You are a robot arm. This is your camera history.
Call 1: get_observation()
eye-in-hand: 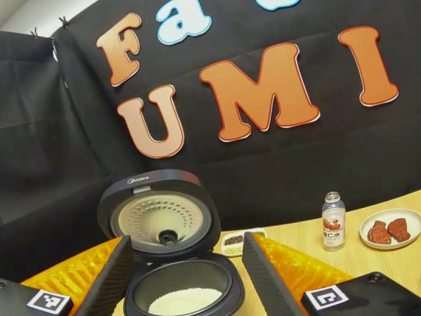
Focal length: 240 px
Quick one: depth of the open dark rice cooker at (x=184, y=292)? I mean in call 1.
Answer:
45.0cm.
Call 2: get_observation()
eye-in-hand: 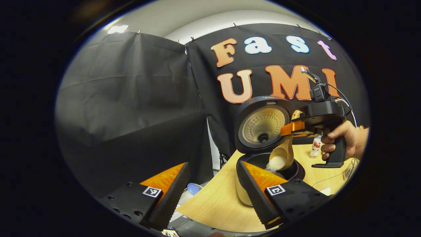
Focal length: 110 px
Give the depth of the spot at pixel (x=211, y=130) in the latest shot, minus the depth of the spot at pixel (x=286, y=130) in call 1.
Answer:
42.0cm.
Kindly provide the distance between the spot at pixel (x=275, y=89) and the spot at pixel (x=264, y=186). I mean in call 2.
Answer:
77.4cm.
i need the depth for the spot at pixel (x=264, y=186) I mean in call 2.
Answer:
6.9cm.
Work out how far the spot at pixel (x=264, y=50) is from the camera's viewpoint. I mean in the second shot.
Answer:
59.0cm.
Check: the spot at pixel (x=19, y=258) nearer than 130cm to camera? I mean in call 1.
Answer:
Yes.
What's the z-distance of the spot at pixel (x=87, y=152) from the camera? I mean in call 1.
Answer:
104.3cm.
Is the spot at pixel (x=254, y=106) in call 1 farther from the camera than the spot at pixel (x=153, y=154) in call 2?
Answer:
Yes.
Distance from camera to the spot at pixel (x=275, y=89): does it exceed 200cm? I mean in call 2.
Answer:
No.
